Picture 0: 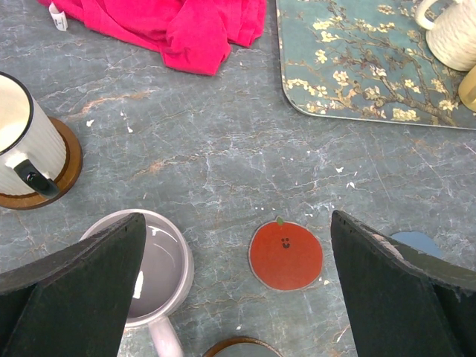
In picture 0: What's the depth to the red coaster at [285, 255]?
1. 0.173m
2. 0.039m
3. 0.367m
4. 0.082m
3

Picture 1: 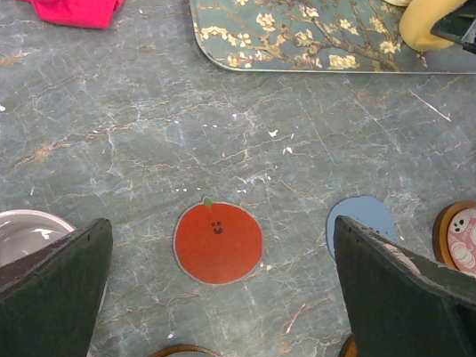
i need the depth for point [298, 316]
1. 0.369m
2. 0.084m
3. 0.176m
1

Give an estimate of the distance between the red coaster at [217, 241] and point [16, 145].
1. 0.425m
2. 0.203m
2

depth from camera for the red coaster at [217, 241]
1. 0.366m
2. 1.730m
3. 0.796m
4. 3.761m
1

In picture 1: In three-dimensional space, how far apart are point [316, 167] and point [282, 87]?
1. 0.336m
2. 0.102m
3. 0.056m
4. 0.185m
2

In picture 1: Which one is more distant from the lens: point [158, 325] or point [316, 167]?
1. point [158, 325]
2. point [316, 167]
2

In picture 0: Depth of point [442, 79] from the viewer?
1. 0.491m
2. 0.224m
1

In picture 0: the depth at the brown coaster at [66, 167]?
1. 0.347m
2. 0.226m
1

